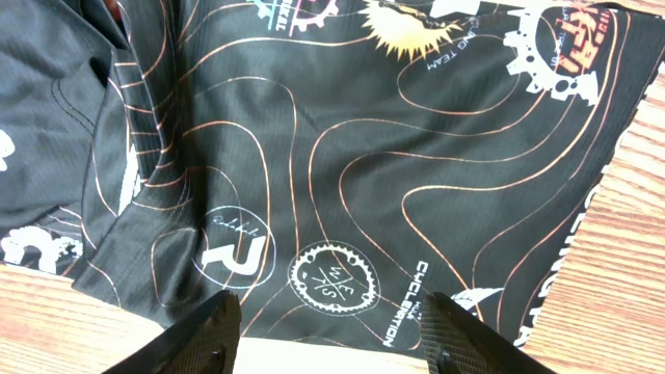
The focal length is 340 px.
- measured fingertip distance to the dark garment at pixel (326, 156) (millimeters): 71
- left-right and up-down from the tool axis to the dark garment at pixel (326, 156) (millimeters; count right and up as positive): (-2, 21)
